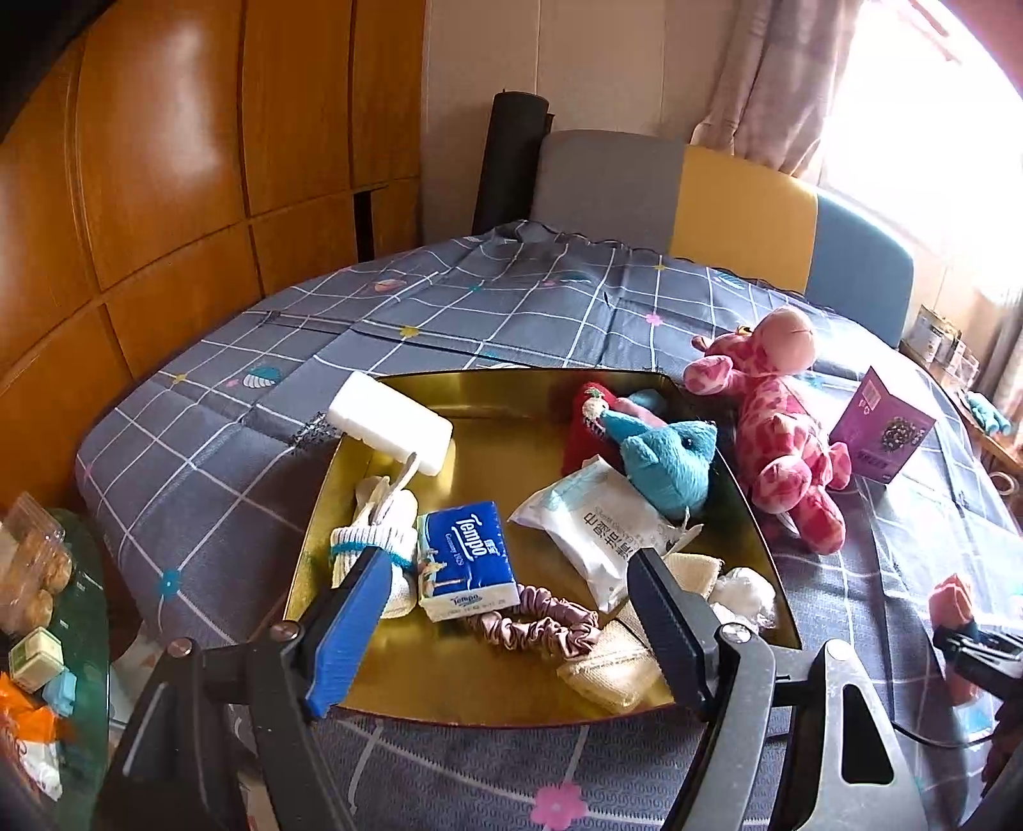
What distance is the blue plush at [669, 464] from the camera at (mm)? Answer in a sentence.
The camera is separated from the blue plush at [669, 464] by 233 millimetres.
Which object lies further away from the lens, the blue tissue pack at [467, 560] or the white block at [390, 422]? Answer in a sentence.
In terms of distance to the camera, between the blue tissue pack at [467, 560] and the white block at [390, 422] the larger belongs to the white block.
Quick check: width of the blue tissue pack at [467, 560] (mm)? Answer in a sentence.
The estimated width of the blue tissue pack at [467, 560] is 49 millimetres.
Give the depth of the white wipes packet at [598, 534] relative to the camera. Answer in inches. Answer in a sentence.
Relative to the camera, the white wipes packet at [598, 534] sits at a depth of 9.4 inches.
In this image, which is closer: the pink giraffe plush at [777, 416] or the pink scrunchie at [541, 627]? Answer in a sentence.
Comparing the pink giraffe plush at [777, 416] and the pink scrunchie at [541, 627], the smaller distance from the camera belongs to the pink scrunchie.
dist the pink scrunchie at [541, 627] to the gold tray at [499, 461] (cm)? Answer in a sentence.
The straight-line distance between the pink scrunchie at [541, 627] and the gold tray at [499, 461] is 15.5 centimetres.
